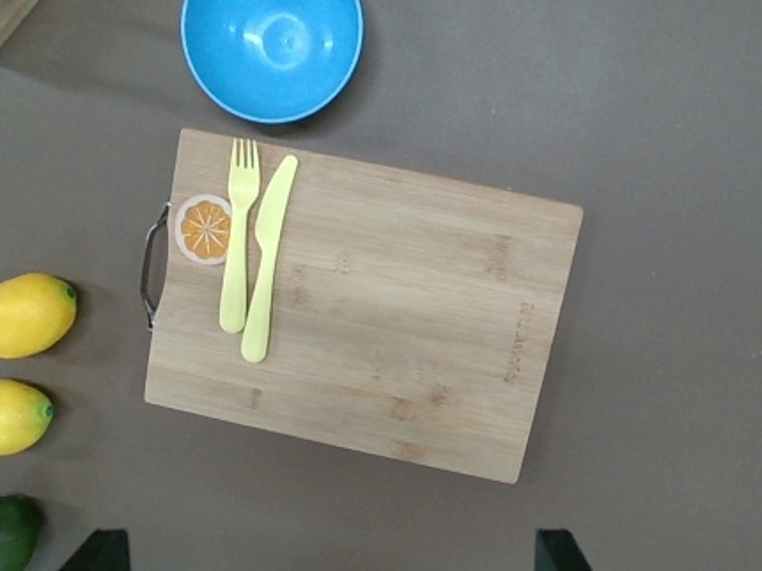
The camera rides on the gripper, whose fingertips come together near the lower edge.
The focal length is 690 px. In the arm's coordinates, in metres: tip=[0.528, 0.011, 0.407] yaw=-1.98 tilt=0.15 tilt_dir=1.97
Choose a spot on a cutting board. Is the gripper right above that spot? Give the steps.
Cutting board: at (420, 284)
Spot straight below the gripper: (415, 266)
Error right in the picture ≈ 0.005 m
Error up in the picture ≈ -0.015 m
Picture right, in the arm's axes = (cos(yaw), sin(yaw)) = (cos(-1.98), sin(-1.98)) = (-0.398, -0.917)
Picture up, in the arm's axes = (-sin(yaw), cos(yaw)) = (0.917, -0.398)
Move = error right × picture right + error up × picture up = 0.005 × (-0.398, -0.917) + (-0.015) × (0.917, -0.398) = (-0.016, 0.001) m
New position = tip + move = (0.528, 0.011) + (-0.016, 0.001) = (0.512, 0.012) m
Distance to move = √((-0.016)² + 0.001²) = 0.016 m
Lined up (within 0.02 m)? 0.016 < 0.02, so yes
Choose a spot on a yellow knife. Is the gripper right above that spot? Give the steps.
Yellow knife: at (272, 213)
Spot straight below the gripper: (415, 266)
Error right in the picture ≈ -0.114 m
Error up in the picture ≈ 0.044 m
Picture right, in the arm's axes = (cos(yaw), sin(yaw)) = (cos(-1.98), sin(-1.98)) = (-0.398, -0.917)
Picture up, in the arm's axes = (-sin(yaw), cos(yaw)) = (0.917, -0.398)
Move = error right × picture right + error up × picture up = -0.114 × (-0.398, -0.917) + 0.044 × (0.917, -0.398) = (0.086, 0.087) m
New position = tip + move = (0.528, 0.011) + (0.086, 0.087) = (0.614, 0.098) m
Distance to move = √(0.086² + 0.087²) = 0.122 m
Lined up (within 0.02 m)? 0.122 ≥ 0.02, so no
